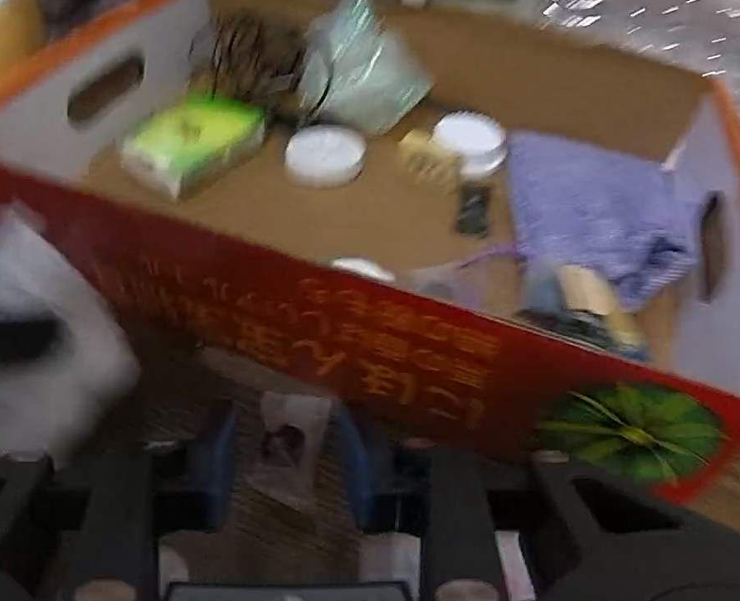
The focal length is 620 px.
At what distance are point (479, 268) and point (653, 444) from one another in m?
0.12

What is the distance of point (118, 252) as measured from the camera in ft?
0.67

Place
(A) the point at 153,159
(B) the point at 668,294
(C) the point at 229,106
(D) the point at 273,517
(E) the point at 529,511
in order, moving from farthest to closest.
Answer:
(C) the point at 229,106 > (A) the point at 153,159 > (B) the point at 668,294 > (D) the point at 273,517 > (E) the point at 529,511

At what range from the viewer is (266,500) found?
0.19 meters

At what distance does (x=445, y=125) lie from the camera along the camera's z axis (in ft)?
1.07

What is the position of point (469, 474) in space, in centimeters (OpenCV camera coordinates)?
(1.5, 2.6, 8.9)

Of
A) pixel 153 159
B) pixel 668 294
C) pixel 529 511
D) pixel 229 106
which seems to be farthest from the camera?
pixel 229 106

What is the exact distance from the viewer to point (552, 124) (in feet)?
1.12

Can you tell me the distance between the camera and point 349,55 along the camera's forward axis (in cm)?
30.7

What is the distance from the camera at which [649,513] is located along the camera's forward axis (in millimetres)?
76

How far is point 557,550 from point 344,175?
255 mm

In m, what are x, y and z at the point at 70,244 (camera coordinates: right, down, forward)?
(-0.111, -0.021, 0.211)

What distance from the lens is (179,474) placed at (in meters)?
0.09

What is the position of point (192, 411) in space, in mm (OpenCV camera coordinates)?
(-63, 41, 213)

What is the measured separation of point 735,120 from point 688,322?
0.11m

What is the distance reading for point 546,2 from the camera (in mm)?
393

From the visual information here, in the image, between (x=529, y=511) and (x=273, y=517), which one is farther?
(x=273, y=517)

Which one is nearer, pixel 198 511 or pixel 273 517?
pixel 198 511

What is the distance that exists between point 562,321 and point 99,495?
17.5 cm

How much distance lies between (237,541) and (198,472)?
0.337 feet

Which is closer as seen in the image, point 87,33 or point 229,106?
point 87,33

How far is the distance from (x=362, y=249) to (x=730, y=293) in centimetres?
16.0

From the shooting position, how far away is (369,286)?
16.7 centimetres
